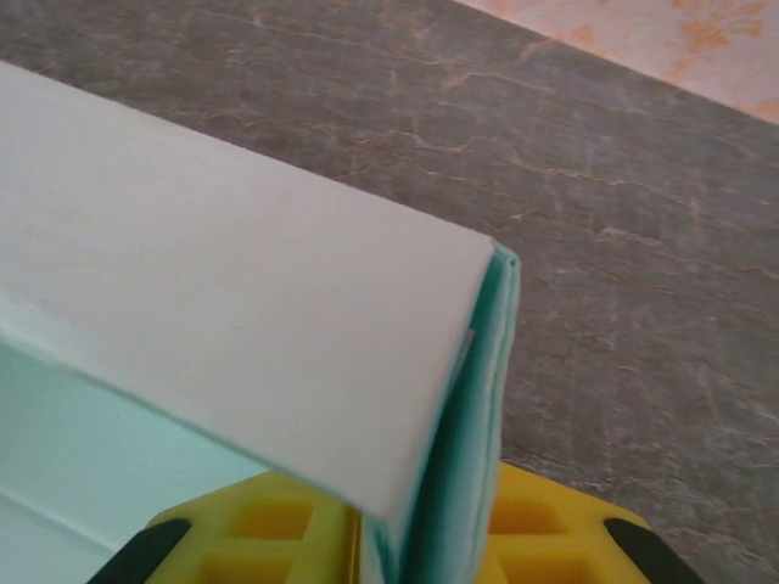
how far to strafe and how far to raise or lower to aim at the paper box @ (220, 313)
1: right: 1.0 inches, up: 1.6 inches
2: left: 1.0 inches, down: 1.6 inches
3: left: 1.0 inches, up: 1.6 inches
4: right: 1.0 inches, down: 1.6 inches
3: left: 1.0 inches, up: 1.6 inches

